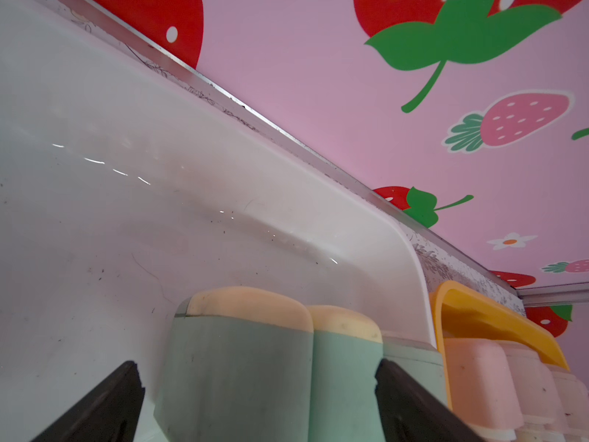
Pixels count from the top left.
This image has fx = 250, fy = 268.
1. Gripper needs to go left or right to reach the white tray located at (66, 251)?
left
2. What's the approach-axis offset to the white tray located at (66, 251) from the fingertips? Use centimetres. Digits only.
6.1
